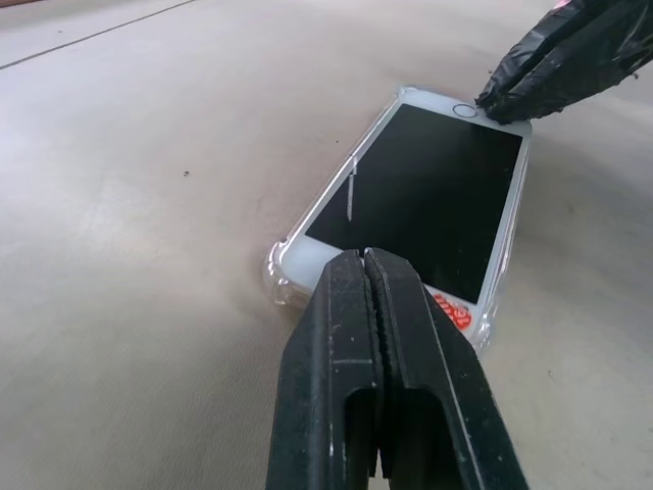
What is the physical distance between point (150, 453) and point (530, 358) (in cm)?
9.3

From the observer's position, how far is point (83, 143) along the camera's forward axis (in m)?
0.14

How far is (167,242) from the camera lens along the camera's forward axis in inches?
4.53

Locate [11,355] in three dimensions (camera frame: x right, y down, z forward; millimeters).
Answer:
(-71, 25, 89)

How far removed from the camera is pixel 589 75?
0.467 ft

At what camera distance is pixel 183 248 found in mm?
114

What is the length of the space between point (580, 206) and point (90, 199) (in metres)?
0.17

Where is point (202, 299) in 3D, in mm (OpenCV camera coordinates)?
(-32, 14, 104)

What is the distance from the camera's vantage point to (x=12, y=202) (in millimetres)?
117

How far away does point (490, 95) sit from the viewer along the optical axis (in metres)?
0.16

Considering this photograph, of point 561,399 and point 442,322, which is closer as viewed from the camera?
point 442,322

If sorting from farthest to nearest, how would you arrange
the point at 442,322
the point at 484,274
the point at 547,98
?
the point at 547,98 → the point at 484,274 → the point at 442,322

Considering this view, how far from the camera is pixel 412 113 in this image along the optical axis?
16.5cm

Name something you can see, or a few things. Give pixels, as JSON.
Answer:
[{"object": "white smartphone", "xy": [424, 195]}, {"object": "clear plastic phone case", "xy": [272, 266]}]

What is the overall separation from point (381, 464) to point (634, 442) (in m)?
0.07

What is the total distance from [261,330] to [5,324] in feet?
0.20

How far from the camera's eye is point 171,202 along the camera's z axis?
0.412 feet

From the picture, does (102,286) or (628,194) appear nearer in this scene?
(102,286)
